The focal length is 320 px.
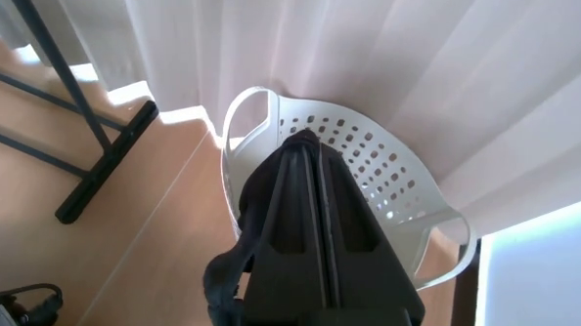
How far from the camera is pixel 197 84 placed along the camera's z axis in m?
0.89

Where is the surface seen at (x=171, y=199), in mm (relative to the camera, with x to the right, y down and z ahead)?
(-311, 97, 836)

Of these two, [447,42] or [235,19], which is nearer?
[447,42]

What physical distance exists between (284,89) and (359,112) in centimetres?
17.0

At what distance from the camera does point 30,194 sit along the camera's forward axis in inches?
30.42

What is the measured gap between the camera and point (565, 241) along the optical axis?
2.003 feet

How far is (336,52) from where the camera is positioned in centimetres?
56.2

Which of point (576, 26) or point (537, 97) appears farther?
point (537, 97)

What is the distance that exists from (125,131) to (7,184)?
300 mm

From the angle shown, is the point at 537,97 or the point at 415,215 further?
the point at 415,215

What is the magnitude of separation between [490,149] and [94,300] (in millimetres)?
874

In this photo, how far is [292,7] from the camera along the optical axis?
1.805ft

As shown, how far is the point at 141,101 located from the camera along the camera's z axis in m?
0.96

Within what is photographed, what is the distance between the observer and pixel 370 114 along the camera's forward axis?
2.206 ft

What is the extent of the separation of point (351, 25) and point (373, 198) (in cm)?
42.5

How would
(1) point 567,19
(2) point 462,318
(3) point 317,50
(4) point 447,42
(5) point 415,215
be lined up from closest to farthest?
1. (1) point 567,19
2. (4) point 447,42
3. (3) point 317,50
4. (5) point 415,215
5. (2) point 462,318

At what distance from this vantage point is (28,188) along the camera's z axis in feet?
2.55

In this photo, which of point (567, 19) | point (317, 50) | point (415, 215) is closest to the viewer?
point (567, 19)

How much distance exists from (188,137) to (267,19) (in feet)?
1.56

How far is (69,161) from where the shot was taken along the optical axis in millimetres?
830

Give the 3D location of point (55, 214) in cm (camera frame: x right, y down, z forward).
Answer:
(-56.2, 12.3, 75.3)

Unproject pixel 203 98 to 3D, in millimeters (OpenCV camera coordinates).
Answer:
(-248, -187, 924)

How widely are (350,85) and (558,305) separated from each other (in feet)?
1.81
